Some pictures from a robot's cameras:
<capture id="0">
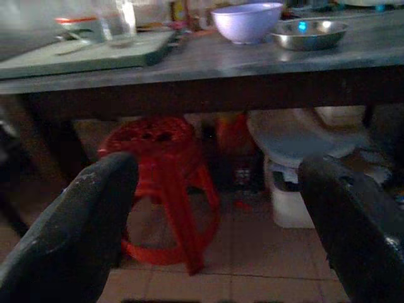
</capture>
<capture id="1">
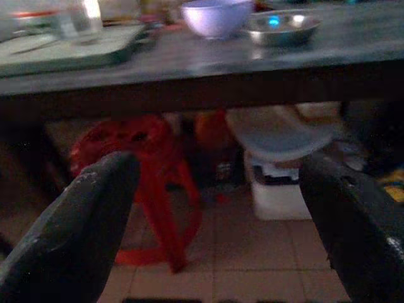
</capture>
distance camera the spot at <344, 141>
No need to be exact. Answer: 89 centimeters from the camera.
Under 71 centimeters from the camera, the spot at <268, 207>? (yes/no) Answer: no
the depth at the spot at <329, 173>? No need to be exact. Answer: Somewhere near 8 centimeters.
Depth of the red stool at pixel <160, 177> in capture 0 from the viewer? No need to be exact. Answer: That's 63 centimeters.
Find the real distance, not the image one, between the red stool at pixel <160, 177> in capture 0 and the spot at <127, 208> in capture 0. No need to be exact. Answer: Looks like 54 centimeters.
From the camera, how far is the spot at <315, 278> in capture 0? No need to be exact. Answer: Somewhere near 81 centimeters.
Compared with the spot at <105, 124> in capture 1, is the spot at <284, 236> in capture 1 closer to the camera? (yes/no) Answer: no
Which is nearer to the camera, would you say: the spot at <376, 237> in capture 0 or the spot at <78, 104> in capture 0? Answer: The spot at <376, 237> in capture 0 is closer.
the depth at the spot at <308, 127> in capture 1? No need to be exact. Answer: Approximately 92 centimeters.
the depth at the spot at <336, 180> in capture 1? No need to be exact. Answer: Around 8 centimeters.
